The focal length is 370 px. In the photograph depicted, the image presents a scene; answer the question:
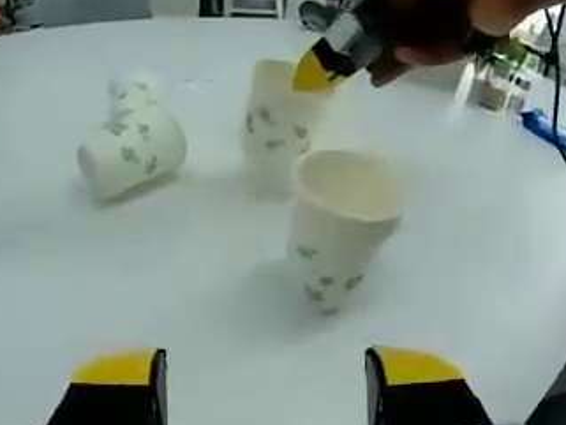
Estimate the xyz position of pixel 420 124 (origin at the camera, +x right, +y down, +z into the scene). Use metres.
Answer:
(0.233, -0.144, 0.587)

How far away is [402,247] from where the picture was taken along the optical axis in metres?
0.33

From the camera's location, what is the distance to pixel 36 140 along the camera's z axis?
0.38m

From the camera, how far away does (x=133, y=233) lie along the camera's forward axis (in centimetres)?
29.6

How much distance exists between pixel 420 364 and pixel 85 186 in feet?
1.11

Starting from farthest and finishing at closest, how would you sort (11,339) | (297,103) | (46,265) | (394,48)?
(297,103) → (394,48) → (46,265) → (11,339)

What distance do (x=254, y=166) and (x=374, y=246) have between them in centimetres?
17.6

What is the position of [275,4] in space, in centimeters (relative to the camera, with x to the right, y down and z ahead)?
(-4.2, -161.2, 258.7)

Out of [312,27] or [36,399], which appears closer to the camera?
[36,399]

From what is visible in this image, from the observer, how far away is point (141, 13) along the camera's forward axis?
4.213ft

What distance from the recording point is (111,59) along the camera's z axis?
64.5 cm

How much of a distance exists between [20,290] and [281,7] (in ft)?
9.60

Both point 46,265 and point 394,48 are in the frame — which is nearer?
point 46,265

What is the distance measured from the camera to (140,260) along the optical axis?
275mm

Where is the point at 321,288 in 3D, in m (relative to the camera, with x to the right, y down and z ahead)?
(0.026, 0.050, 0.244)

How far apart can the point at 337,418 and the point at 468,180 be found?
0.37m

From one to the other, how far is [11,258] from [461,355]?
1.184ft

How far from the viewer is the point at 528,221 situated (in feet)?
1.32

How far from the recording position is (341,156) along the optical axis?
0.24 m

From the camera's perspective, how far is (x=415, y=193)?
0.41 metres

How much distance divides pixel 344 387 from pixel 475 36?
0.27 m

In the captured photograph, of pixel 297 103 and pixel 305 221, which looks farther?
pixel 297 103

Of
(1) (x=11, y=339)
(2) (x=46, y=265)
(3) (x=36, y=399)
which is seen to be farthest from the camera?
(2) (x=46, y=265)
